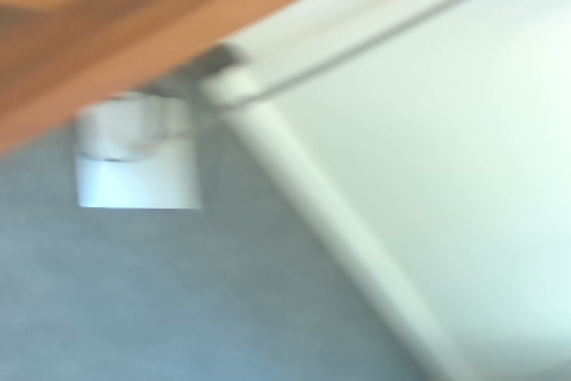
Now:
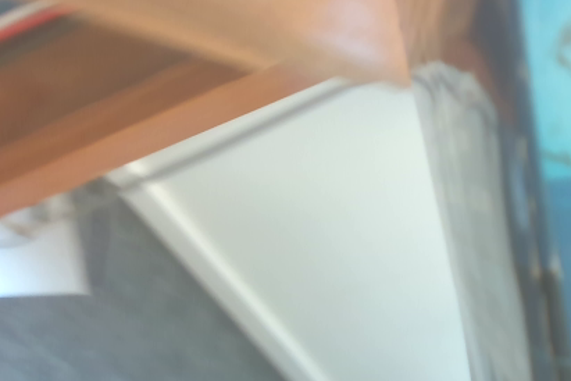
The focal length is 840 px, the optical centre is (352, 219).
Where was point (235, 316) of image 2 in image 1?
[329, 241]
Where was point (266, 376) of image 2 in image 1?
[359, 300]
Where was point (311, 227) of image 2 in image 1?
[405, 153]
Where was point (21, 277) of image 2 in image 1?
[128, 195]
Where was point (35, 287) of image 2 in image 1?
[141, 205]
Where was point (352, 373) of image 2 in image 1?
[444, 300]
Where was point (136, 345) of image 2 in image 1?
[235, 264]
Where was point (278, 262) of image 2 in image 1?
[371, 188]
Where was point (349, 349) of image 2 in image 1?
[441, 277]
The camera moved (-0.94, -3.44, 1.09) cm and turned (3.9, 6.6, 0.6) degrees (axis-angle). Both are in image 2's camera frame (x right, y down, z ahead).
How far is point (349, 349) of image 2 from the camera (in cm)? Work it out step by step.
In image 1: (441, 277)
Lens distortion: small
With the camera's turn undone = (441, 277) rotated by (-3.9, -6.6, -0.6) degrees = (345, 334)
Parallax in y = 334 − 349 = -15 px
Pixels from centre = 334 − 219 = 115 px
Depth = (focal length × move down − pixels from centre × move ahead) / parallax = (840 × (-3.44) − 115 × 1.09) / (-15) = (-2889.6 − 125.35) / (-15) = -3014.95 / (-15) = 201.0 cm
